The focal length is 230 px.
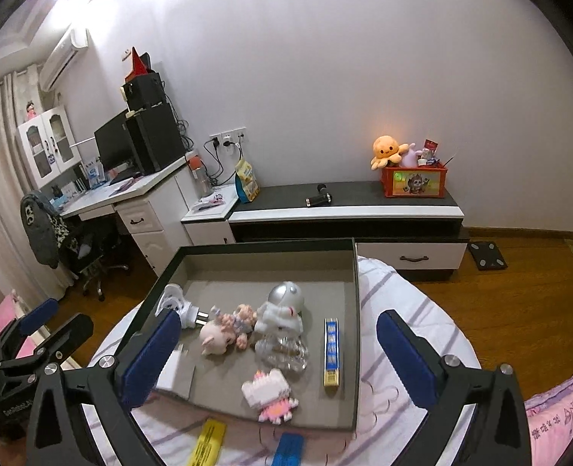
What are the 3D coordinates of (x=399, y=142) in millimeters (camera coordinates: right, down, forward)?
(606, -488, 1085)

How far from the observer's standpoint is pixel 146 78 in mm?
906

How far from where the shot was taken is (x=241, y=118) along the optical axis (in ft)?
3.921

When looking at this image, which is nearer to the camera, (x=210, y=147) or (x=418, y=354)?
(x=418, y=354)

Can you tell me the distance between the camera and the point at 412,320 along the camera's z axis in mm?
236

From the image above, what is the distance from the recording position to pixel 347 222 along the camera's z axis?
103.8cm

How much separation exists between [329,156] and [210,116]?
2.387ft

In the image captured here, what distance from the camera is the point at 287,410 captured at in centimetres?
17.0

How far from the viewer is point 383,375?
19.3 cm

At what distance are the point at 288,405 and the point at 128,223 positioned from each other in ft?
4.217

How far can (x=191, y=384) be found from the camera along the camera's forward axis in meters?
0.216

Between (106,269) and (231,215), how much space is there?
1382mm

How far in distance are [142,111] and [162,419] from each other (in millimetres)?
1298

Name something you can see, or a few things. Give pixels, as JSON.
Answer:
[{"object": "blue packet", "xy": [288, 455]}, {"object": "crinkled clear wrapper", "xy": [282, 352]}]

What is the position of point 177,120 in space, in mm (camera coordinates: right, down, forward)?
(-676, -720, 1249)

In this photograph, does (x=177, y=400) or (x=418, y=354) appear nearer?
(x=418, y=354)

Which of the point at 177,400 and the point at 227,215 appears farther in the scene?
the point at 227,215

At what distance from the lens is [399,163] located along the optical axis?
97.7 cm
